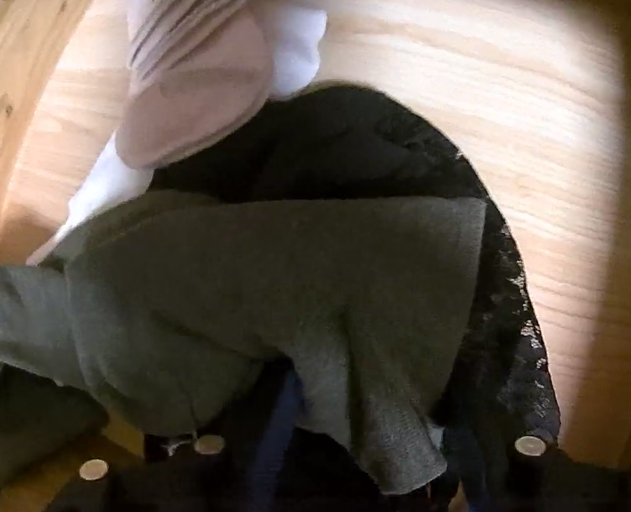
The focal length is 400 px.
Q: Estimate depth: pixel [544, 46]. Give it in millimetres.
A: 124mm.
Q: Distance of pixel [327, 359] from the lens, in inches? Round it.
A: 4in.
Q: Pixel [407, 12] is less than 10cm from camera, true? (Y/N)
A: N.
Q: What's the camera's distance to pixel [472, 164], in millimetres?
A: 127mm.
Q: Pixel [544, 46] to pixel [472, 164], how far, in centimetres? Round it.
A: 6cm.
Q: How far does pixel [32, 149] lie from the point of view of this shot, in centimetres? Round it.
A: 18cm.
